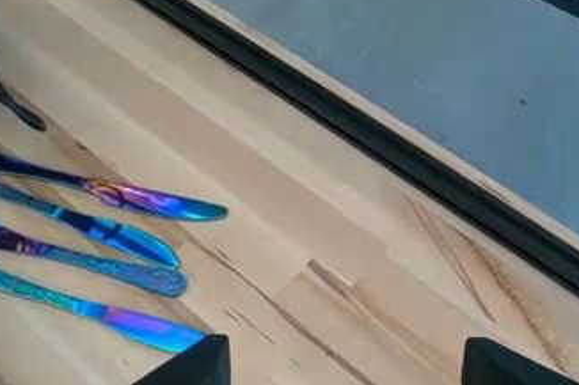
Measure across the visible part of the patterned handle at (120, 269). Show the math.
Real span ~ 12.3 cm
Opposite edges: (36, 249), (185, 286)
Apparent span = sqrt((185 - 36)**2 + (286 - 249)**2) = 154 px
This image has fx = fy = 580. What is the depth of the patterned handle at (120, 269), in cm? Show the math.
Distance = focal length * real span / apparent span = 580 * 12.3 / 154 = 46.3 cm
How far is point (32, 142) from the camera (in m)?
0.493
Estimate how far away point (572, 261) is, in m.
0.406
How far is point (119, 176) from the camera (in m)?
0.474
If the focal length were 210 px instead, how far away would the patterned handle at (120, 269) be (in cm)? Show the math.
Distance = focal length * real span / apparent span = 210 * 12.3 / 154 = 16.8 cm
